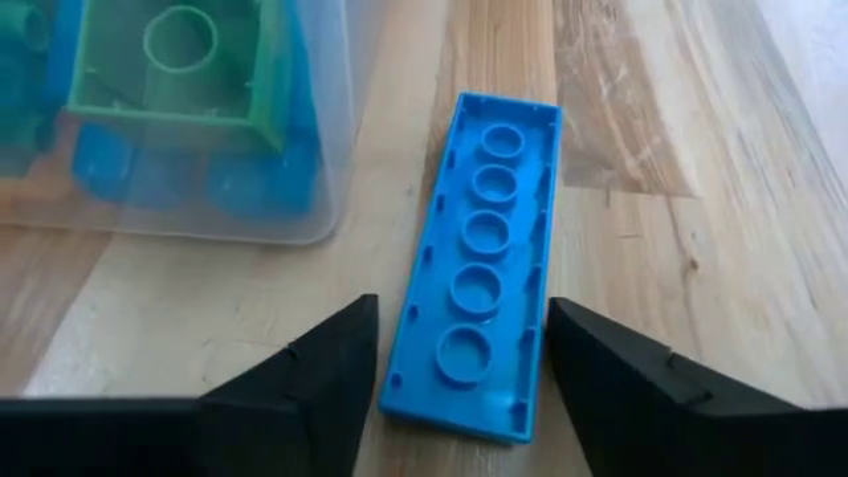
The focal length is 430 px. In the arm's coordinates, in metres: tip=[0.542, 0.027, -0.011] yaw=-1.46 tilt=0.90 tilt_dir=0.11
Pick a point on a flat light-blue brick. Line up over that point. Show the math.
Flat light-blue brick: at (484, 252)
Where the gripper would land: (465, 313)
Offset right in the image ~ 0.003 m
Offset up in the image ~ 0.009 m
Image right, in the arm's axes = (cos(yaw), sin(yaw)) = (cos(-1.46), sin(-1.46)) = (0.111, -0.994)
Image up, in the arm's axes = (-sin(yaw), cos(yaw)) = (0.994, 0.111)
Move = offset right * image right + offset up * image up = 0.003 * (0.111, -0.994) + 0.009 * (0.994, 0.111) = (0.009, -0.002) m
New position = tip + move = (0.542, 0.027) + (0.009, -0.002) = (0.551, 0.025) m
Length of the move = sqrt(0.009**2 + (-0.002)**2) = 0.009 m
Lined up to begin with (within 0.02 m)? 0.009 < 0.02, so yes
